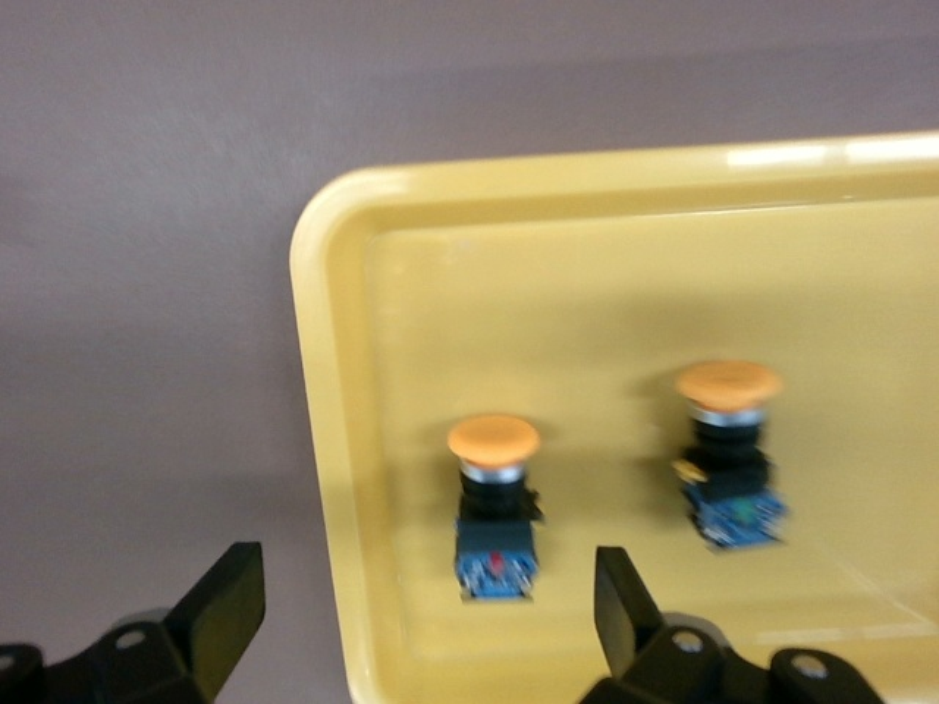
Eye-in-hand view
- How long is the yellow-orange cap @ column 487, row 440 physically?
- 3.9 cm
- How much distance separates the camera from the yellow-orange cap @ column 487, row 440?
- 24.7 cm
